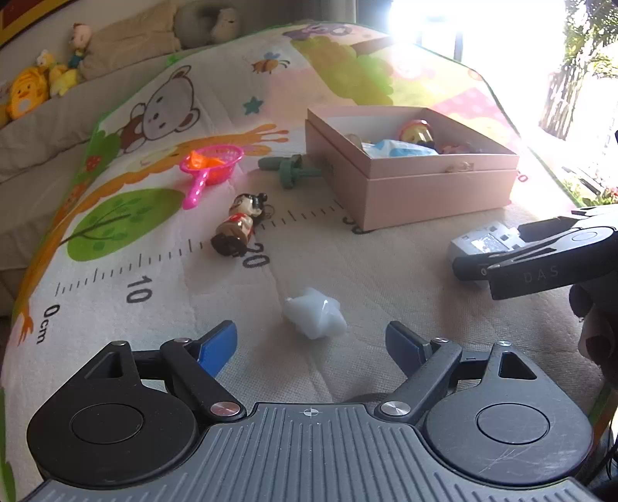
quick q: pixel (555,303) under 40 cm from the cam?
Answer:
Yes.
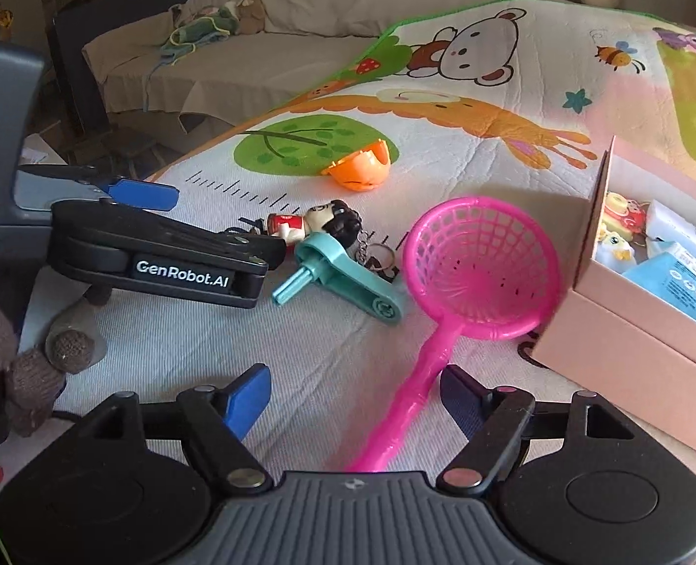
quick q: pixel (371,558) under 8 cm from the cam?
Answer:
Yes.
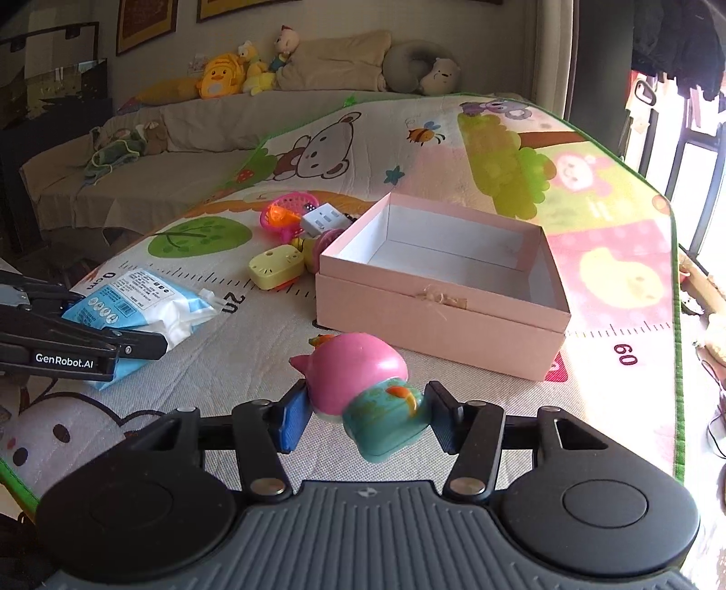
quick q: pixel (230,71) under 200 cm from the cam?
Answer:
Yes.
